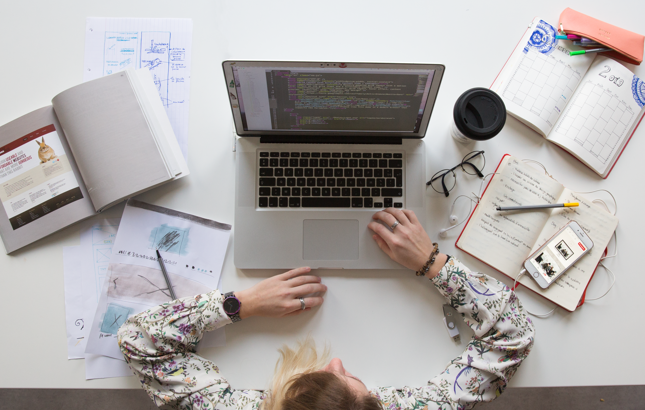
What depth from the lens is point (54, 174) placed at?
91cm

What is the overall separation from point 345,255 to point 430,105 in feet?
1.28

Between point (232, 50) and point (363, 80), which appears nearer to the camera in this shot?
point (363, 80)

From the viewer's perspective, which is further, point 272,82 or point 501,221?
point 501,221

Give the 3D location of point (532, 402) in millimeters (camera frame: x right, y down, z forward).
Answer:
(811, 763, 1379)

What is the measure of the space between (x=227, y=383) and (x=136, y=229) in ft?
1.40

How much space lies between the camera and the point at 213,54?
96cm

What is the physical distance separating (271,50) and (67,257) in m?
0.73

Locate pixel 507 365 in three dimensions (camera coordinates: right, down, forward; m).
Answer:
(0.41, 0.35, 0.79)

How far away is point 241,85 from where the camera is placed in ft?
2.46

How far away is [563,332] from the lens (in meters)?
0.88

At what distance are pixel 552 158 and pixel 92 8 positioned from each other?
4.14 ft

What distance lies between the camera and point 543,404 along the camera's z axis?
4.52 ft

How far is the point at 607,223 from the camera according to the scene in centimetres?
91

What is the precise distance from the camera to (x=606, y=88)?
36.6 inches

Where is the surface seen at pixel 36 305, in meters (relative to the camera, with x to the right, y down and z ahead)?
(-0.69, 0.24, 0.88)

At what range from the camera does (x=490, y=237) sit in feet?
2.96

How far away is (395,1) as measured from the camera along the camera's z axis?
0.98m

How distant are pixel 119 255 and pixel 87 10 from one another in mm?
648

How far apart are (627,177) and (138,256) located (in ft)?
4.11

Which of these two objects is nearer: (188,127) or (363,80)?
(363,80)
